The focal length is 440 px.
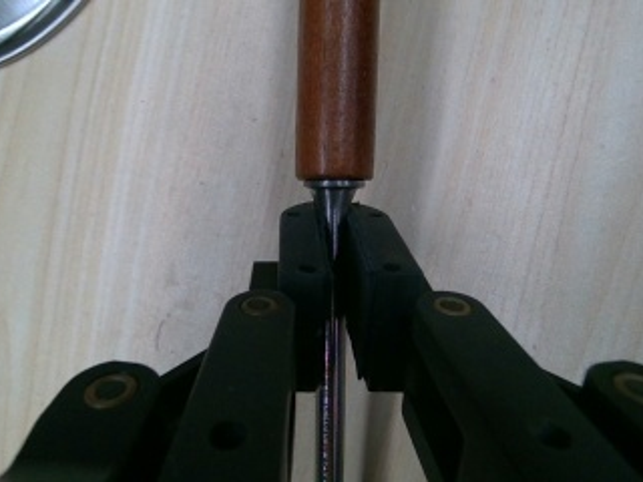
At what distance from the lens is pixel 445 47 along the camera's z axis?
12.7 cm

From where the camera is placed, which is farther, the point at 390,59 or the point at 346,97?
the point at 390,59

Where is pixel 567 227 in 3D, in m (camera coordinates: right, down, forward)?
(0.067, -0.004, 0.122)

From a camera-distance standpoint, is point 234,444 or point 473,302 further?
point 473,302

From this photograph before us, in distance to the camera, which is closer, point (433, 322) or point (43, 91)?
point (433, 322)

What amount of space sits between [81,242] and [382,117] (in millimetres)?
105

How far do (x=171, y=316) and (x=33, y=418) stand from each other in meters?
0.062

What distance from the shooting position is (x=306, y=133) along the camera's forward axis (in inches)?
3.72

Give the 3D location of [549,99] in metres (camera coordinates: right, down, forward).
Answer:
(0.063, -0.039, 0.123)

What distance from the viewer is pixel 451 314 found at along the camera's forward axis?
74mm

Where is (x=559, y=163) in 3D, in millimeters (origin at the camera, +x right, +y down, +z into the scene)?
(65, -21, 123)

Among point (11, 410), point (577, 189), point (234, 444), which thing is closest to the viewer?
point (234, 444)

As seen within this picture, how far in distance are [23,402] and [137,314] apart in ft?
0.172

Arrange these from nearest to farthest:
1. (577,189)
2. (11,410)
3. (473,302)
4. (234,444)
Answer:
1. (234,444)
2. (473,302)
3. (577,189)
4. (11,410)

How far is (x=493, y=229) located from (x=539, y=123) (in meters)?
0.032

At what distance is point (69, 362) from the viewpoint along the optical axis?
0.140 metres

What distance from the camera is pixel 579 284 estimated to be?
0.398 feet

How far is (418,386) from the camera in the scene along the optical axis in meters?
0.079

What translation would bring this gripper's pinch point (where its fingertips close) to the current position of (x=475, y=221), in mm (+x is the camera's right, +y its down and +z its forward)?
(39, -7, 13)

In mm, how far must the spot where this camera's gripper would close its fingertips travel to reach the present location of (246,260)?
35

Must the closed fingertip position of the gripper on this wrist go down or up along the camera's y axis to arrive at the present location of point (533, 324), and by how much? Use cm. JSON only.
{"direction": "down", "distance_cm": 2.1}

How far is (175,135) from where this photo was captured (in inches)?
5.39

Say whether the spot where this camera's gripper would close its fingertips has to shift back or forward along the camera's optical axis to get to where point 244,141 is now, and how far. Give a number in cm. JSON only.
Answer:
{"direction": "forward", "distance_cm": 2.2}

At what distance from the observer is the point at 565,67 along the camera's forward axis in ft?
0.402

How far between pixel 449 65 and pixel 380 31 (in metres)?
0.022

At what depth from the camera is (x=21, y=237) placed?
14.3 centimetres

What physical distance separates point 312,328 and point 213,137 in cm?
7.9
